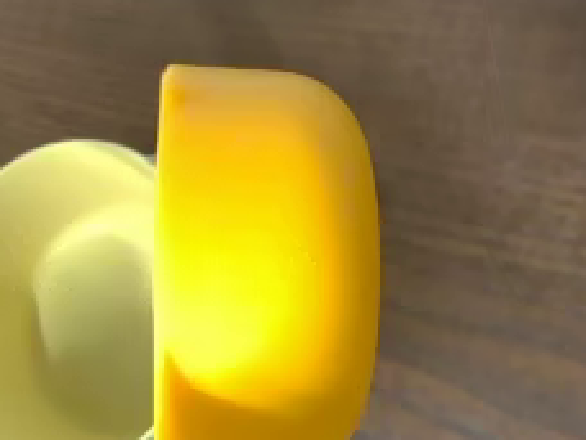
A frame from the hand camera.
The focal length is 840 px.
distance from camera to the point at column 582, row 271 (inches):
12.2
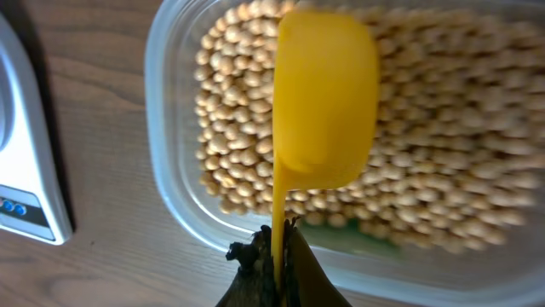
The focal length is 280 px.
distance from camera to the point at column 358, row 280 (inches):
4.5
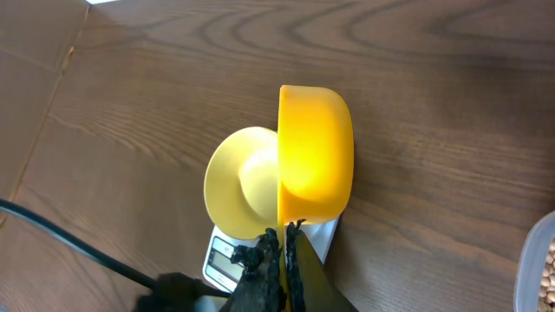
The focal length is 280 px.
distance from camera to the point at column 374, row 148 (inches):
12.6
